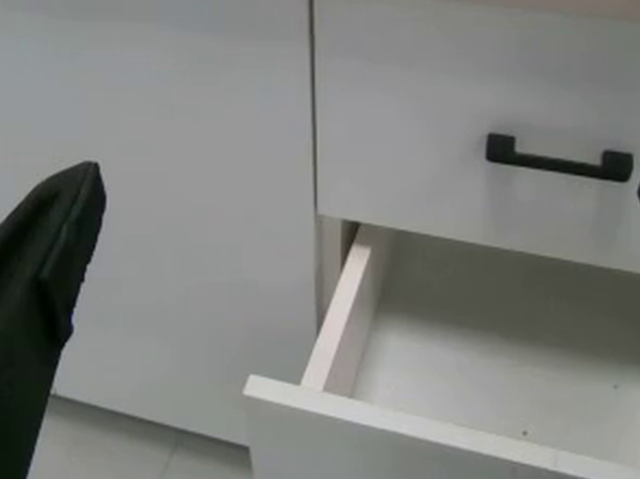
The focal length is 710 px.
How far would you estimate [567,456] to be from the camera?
43.0 cm

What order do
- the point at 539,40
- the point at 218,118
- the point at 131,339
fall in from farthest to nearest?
the point at 131,339 → the point at 218,118 → the point at 539,40

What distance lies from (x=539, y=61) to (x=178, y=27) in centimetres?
25.5

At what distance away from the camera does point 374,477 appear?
1.589 feet

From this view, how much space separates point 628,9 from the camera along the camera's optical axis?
1.334ft

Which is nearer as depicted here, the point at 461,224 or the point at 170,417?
the point at 461,224

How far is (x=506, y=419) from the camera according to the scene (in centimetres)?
64.9

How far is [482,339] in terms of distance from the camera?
705 mm

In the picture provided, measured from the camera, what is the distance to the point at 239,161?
0.584 meters

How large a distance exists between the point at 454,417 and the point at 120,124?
1.284ft

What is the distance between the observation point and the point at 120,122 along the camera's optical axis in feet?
1.943

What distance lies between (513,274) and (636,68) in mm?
349

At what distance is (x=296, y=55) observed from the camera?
0.503m

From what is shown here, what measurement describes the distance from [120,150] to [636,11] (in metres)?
0.416

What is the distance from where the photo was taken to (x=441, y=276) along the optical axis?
2.484 ft

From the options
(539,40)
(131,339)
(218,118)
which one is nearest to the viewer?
(539,40)

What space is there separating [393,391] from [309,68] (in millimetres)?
320

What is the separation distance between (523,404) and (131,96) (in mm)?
445

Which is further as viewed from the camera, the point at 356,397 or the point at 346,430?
the point at 356,397

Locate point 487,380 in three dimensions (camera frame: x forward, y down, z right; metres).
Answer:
(0.677, 0.135, 0.160)

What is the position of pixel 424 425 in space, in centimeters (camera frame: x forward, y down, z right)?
(44.6, 11.7, 6.6)

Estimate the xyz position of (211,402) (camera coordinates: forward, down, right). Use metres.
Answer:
(0.842, 0.192, -0.127)

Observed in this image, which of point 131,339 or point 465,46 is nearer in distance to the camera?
point 465,46
